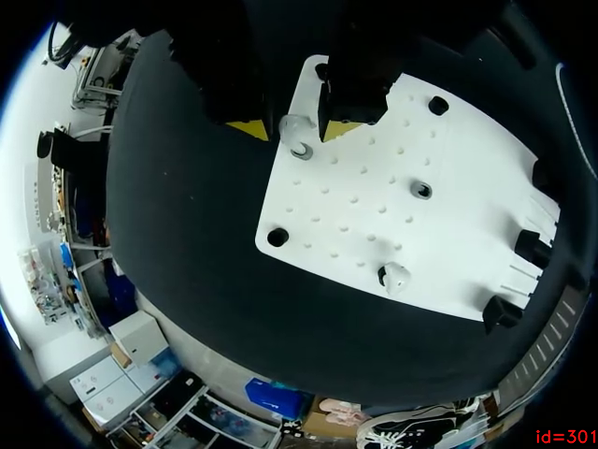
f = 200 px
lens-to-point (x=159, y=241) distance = 207 mm.
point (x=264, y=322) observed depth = 173 mm.
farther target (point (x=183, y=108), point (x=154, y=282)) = Point (x=154, y=282).
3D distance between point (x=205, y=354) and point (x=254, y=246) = 2121 mm.
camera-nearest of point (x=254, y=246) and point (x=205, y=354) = Point (x=254, y=246).
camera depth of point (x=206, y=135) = 159 mm.
